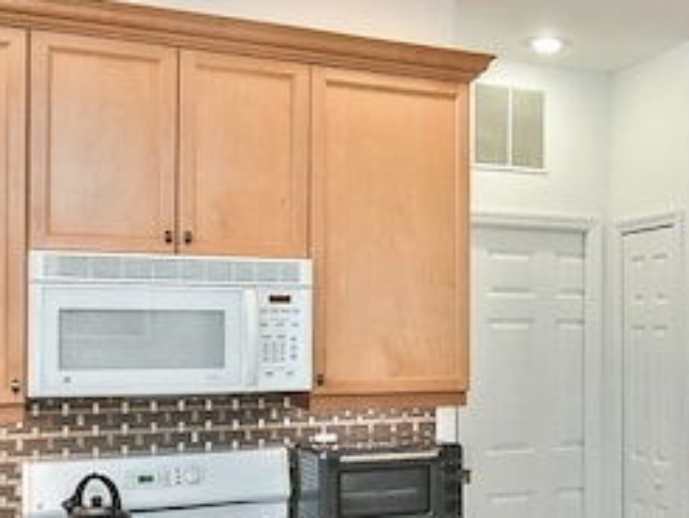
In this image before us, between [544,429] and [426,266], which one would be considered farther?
[544,429]

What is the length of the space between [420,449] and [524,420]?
138 centimetres

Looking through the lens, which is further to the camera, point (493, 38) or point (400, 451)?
point (493, 38)

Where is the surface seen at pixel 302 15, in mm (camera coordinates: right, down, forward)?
(-121, -788, 3516)

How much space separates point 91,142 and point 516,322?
81.8 inches

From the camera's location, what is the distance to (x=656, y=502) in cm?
422

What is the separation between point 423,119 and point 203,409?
1.14m

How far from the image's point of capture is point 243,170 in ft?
10.4

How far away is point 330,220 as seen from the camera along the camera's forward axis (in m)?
3.24

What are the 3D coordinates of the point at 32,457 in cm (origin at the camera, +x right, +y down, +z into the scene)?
(-88, 58, 318)

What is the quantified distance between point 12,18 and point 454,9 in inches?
57.0

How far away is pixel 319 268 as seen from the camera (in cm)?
322

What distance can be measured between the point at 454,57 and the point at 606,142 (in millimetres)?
1512

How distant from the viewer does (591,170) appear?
15.0 feet

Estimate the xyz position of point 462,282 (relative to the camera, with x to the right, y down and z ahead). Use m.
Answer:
(0.38, 0.08, 3.33)

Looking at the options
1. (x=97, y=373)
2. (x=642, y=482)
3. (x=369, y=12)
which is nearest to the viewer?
(x=97, y=373)

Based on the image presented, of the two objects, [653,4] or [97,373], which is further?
[653,4]

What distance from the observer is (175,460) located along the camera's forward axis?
325cm

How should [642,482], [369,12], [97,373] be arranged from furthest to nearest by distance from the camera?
[642,482], [369,12], [97,373]

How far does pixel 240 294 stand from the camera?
10.1ft

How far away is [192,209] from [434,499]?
1.12 metres

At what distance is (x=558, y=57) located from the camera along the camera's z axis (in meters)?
4.39

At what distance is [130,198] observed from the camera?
3094 mm
